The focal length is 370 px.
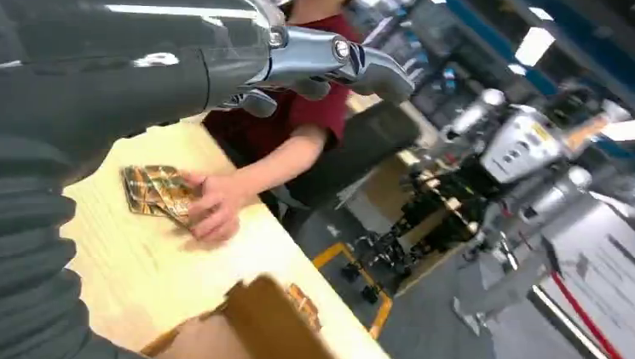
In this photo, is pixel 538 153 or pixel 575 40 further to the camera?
pixel 575 40

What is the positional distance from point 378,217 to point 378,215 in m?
0.012

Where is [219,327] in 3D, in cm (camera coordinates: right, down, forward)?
(-7.9, 11.9, 29.4)

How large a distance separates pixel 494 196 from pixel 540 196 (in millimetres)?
200

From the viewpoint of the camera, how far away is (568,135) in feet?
5.194

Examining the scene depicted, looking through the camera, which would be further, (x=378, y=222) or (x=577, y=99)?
(x=378, y=222)

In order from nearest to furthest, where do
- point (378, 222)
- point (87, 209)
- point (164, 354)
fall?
point (164, 354) < point (87, 209) < point (378, 222)

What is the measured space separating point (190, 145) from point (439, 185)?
1.476m

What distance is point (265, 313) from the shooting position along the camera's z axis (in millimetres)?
285

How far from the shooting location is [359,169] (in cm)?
84.0

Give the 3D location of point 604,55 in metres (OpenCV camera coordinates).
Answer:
(2.140, -0.925, 2.648)

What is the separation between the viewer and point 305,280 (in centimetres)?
55.9

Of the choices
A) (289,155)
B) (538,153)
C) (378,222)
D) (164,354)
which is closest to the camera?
(164,354)

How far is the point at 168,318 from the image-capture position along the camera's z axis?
1.135 ft

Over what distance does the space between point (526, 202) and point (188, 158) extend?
166.4cm

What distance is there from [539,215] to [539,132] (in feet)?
1.333

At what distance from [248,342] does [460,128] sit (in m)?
1.655

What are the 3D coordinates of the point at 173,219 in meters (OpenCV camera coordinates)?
(-0.177, 0.049, 0.451)

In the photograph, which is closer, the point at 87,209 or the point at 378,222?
the point at 87,209

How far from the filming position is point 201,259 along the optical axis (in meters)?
0.436

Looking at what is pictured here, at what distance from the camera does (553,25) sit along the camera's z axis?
2713 millimetres

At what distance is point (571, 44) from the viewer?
269.1 centimetres

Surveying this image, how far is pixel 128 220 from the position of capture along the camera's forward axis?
1.311 ft
